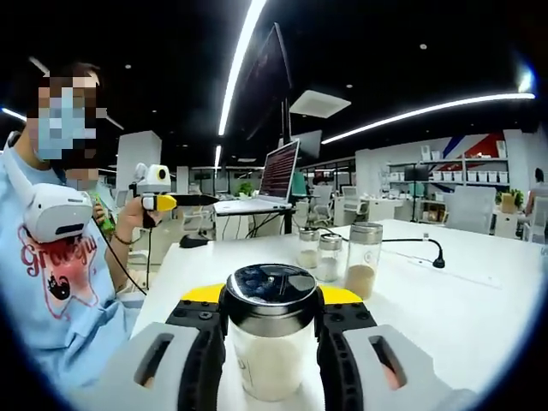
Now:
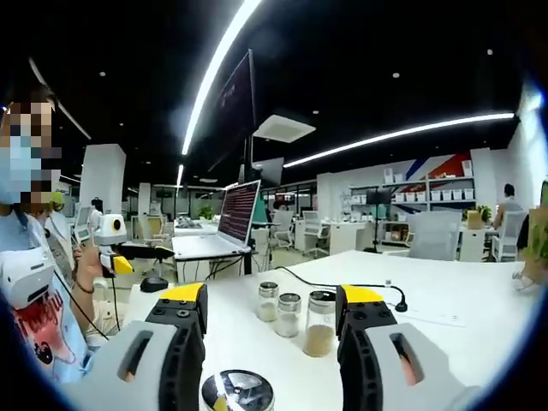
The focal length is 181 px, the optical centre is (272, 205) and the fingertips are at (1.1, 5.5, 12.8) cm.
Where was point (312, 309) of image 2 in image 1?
[354, 240]
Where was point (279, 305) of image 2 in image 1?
[320, 244]
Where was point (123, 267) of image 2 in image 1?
[167, 202]
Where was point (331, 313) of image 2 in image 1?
[374, 245]
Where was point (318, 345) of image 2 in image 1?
[360, 287]
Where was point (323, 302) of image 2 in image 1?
[364, 230]
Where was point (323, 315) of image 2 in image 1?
[366, 247]
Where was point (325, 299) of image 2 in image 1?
[367, 227]
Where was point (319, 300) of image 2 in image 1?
[361, 228]
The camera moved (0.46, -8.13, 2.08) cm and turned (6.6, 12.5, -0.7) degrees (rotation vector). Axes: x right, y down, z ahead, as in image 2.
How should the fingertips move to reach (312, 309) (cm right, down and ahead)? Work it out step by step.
Match in image 1: (354, 240)
Lens distortion: too large to triangulate
Depth ≈ 24.9 cm
Right of the camera ≈ 6.3 cm
Down from the camera ≈ 16.7 cm
From the fingertips = (right, down, depth) − fingertips = (6.3, 16.7, 24.9) − (1.1, 5.5, 12.8) = (5.2, 11.2, 12.1) cm
Is that point where the fingertips would close? no
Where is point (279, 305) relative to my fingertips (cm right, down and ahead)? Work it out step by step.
Match in image 1: (320, 244)
Lens distortion: too large to triangulate
Depth ≈ 31.3 cm
Right of the camera ≈ 1.4 cm
Down from the camera ≈ 19.5 cm
From the fingertips = (right, down, depth) − fingertips = (1.4, 19.5, 31.3) − (1.1, 5.5, 12.8) = (0.3, 14.0, 18.5) cm
Is that point where the fingertips would close? no
